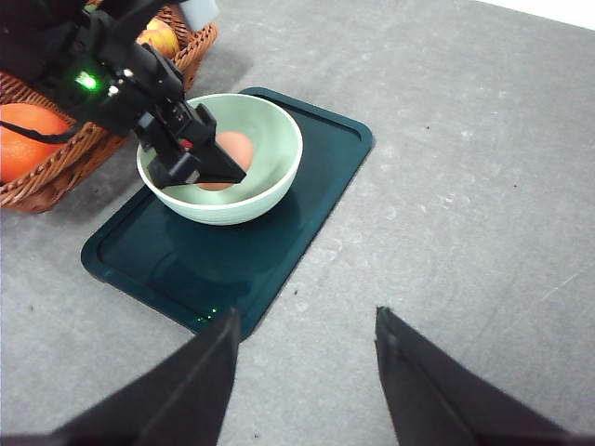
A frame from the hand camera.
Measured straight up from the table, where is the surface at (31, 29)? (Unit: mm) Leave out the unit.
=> 188
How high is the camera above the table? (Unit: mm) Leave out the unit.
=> 311
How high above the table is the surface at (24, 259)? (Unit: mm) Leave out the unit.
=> 0
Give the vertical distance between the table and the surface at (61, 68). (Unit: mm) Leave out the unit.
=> 163
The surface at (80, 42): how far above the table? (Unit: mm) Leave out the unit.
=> 173
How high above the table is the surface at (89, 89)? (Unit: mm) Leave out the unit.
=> 151
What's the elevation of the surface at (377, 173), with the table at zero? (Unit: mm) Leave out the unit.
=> 0
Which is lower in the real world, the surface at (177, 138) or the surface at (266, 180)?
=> surface at (266, 180)
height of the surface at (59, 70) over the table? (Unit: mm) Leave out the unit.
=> 162
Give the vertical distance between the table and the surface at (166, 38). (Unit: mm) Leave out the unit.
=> 70
